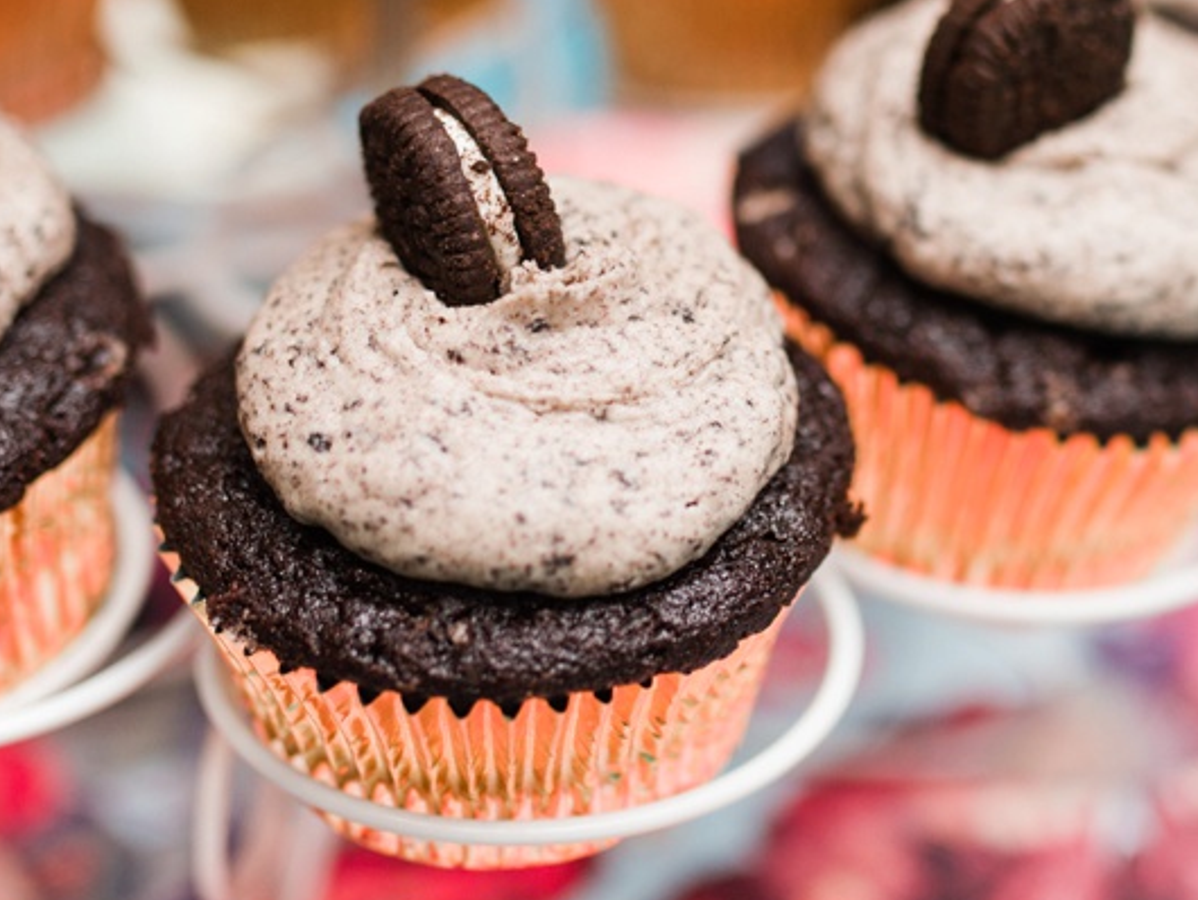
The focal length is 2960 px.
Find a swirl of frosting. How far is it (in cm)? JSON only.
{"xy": [527, 403], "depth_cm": 29.7}
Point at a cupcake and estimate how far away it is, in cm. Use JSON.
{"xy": [502, 491], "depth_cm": 29.3}
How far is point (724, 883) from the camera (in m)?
0.37
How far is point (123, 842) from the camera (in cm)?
37.2
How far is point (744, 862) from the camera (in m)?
0.37
